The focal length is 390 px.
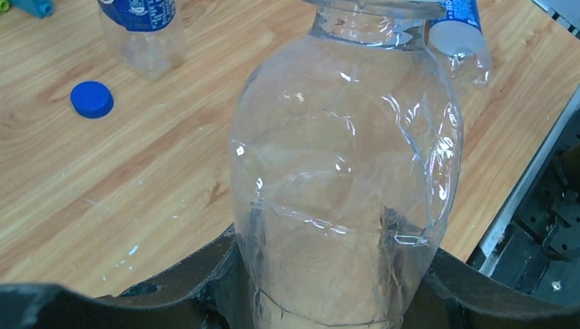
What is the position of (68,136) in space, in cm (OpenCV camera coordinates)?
(-17.9, -2.2, 33.0)

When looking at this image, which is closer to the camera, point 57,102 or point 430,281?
point 430,281

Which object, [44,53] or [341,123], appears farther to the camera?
[44,53]

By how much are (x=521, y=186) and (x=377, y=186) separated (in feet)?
1.24

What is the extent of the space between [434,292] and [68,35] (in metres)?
0.40

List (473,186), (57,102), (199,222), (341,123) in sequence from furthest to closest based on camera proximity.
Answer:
(473,186) > (57,102) > (199,222) > (341,123)

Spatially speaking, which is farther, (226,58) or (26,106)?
(226,58)

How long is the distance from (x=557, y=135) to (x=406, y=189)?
0.45 meters

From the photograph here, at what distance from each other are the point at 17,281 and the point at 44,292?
0.994 ft

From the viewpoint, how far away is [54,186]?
1.024 feet

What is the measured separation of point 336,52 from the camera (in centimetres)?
8.5

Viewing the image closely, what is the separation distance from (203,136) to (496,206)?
0.959ft

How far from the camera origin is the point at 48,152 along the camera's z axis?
32.3 centimetres

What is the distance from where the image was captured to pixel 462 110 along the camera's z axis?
16.18 inches

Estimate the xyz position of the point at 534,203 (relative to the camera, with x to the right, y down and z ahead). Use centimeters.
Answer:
(25.0, 4.0, 36.8)

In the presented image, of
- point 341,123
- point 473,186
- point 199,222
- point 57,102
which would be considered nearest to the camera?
point 341,123

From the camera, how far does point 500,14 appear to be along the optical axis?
19.29 inches

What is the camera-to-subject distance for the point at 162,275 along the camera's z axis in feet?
0.29

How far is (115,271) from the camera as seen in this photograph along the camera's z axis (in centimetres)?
29.3

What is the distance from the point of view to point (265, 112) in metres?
0.09

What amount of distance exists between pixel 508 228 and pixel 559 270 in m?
0.06

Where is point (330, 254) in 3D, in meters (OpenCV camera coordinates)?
(0.009, 0.020, 0.083)

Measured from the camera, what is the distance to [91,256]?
0.29 meters
